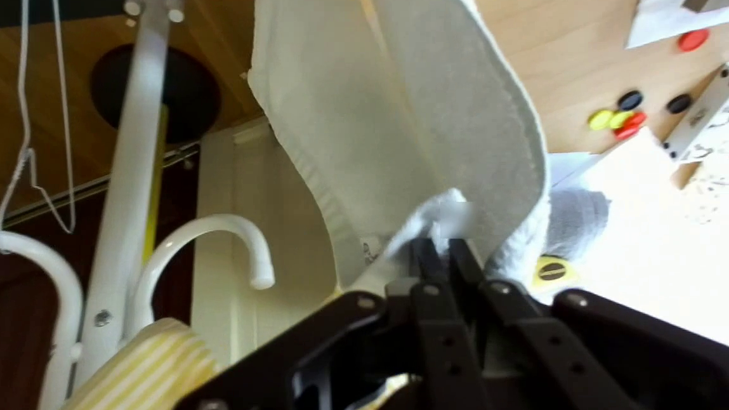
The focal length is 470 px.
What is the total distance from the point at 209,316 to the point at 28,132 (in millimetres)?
813

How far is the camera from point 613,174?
0.77 m

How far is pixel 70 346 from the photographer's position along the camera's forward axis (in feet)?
1.14

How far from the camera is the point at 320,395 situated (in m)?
0.10

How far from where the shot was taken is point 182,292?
1255mm

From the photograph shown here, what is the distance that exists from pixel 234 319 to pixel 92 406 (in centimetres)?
96.8

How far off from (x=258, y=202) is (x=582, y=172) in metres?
0.93

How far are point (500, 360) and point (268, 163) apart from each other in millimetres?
1423

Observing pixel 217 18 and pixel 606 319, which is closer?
pixel 606 319

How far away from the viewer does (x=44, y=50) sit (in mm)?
1222

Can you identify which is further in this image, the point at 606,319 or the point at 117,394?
the point at 117,394

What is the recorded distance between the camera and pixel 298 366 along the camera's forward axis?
3.74 inches

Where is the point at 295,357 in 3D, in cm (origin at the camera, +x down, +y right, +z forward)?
(3.2, -1.5, 9.8)

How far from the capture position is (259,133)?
1547 mm

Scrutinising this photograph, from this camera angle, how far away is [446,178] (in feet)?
0.64

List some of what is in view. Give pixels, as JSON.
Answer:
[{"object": "towel", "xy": [355, 108]}]

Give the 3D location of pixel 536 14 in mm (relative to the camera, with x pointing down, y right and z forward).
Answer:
(-207, 187, 513)

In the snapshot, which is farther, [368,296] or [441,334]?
[368,296]
